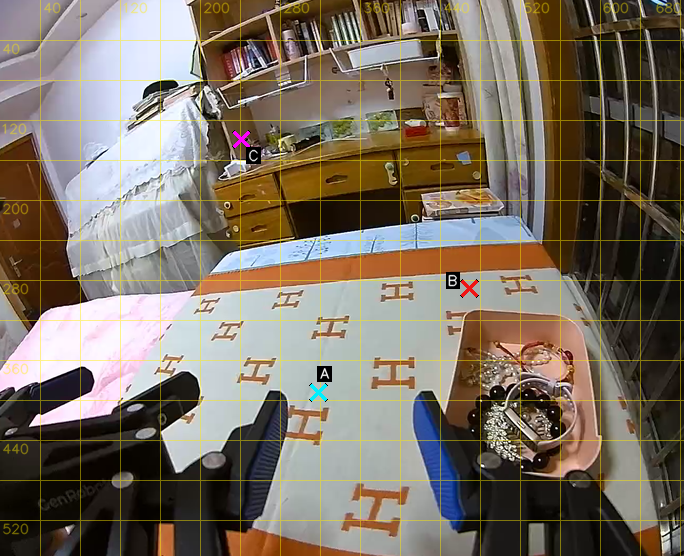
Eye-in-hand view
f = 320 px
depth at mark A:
0.34 meters.
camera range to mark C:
1.58 meters.
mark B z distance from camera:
0.42 meters.
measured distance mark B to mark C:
1.57 meters.
